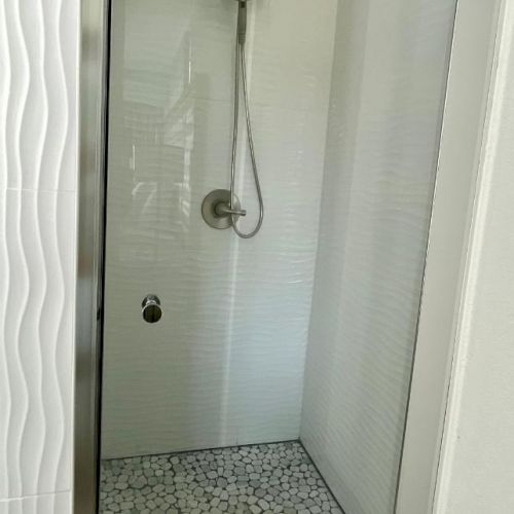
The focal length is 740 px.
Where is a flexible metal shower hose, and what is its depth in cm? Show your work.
Pixel: (251, 142)
Edges: (239, 37), (247, 239)
Span in pixels = √((247 − 239)² + (239 − 37)²) = 202 px
Physical span ≈ 80.7 cm
Distance = focal length × physical span ÷ span in pixels = 740 × 80.7 ÷ 202 = 295.6 cm
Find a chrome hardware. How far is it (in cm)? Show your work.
Pixel: (221, 209)
Edges: (202, 204), (245, 215)
Span in pixels = √((245 − 202)² + (215 − 204)²) = 44 px
Physical span ≈ 18.3 cm
Distance = focal length × physical span ÷ span in pixels = 740 × 18.3 ÷ 44 = 307.8 cm
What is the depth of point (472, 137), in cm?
214.5
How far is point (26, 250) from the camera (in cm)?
185.4
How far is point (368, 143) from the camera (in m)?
2.869
